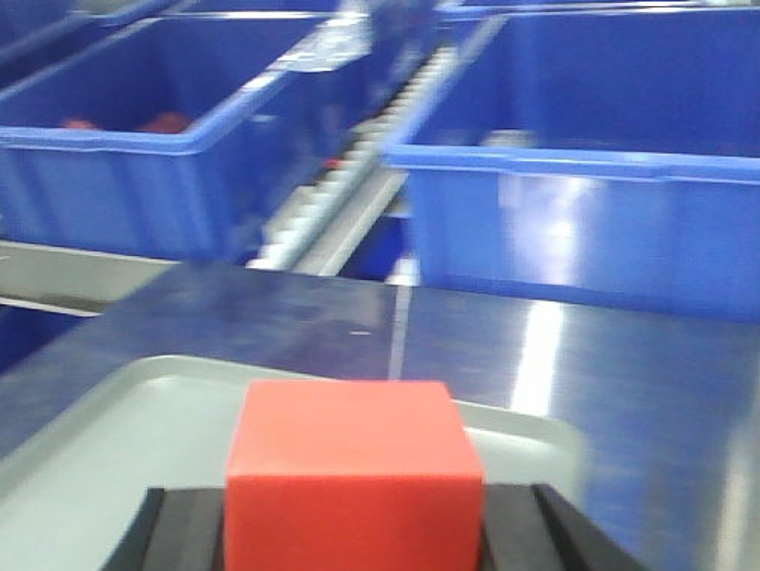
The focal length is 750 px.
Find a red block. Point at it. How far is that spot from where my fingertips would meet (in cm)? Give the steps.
Where the fingertips would meet: pixel (346, 524), depth ≈ 12.0 cm
Red block: pixel (352, 506), depth ≈ 9.7 cm
Ahead = object depth - fingertip depth = 9.7 - 12.0 = -2.3 cm
Right of the fingertips ≈ 0.1 cm
Down from the fingertips ≈ -0.8 cm
Distance = √(ahead² + right² + down²) = √((-2.3)² + 0.1² + (-0.8)²) = 2.4 cm
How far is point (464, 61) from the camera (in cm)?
84.5
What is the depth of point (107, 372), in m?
0.60
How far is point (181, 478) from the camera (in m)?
0.47
